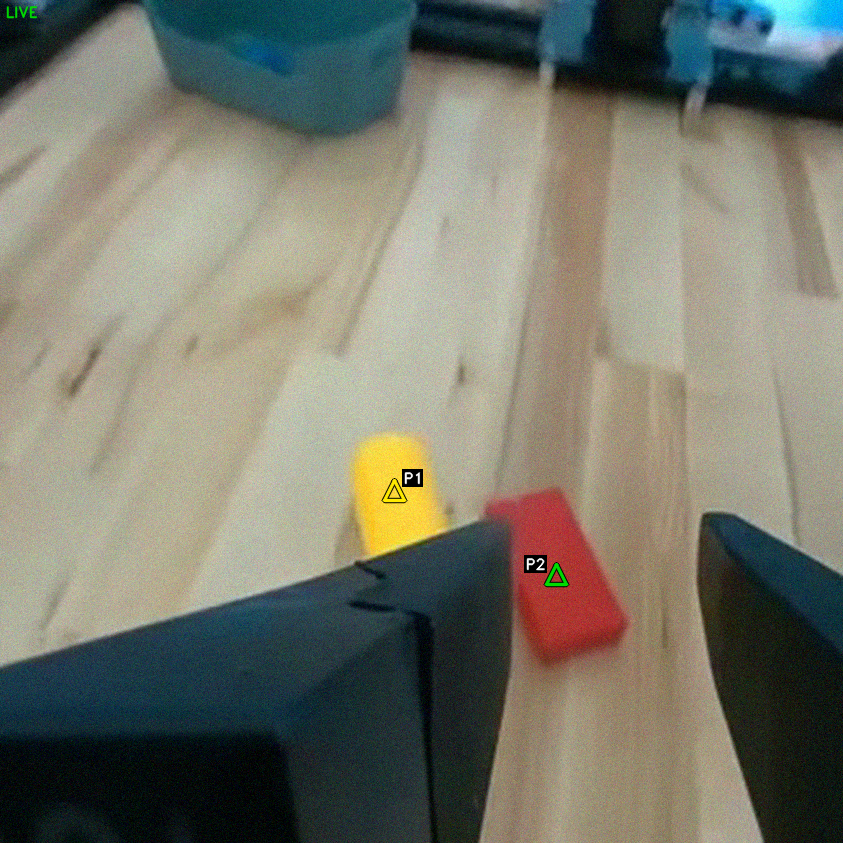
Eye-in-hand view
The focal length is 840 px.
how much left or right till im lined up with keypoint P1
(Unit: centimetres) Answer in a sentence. Compared with the fingertips, keypoint P1 sits off to the side by 5.7 centimeters left.
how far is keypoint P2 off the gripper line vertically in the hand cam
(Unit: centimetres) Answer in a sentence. According to the wrist camera, keypoint P2 sits relative to the claw's center line at 9.7 centimeters down.
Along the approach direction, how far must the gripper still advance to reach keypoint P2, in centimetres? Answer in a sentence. The approach depth from the fingertips to keypoint P2 is about 15.5 centimeters.
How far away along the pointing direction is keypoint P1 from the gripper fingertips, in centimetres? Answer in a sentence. In the gripper's forward direction, the gap from the tips to keypoint P1 measures 16.6 centimeters.
